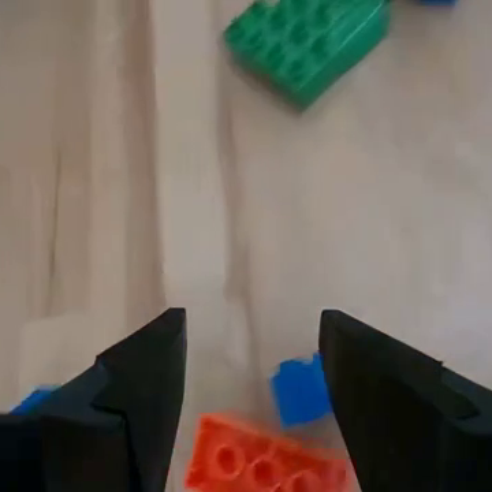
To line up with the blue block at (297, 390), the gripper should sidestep right.
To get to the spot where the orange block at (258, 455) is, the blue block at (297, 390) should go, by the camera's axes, 1.6 cm to the left, 2.2 cm down and 0.9 cm back.
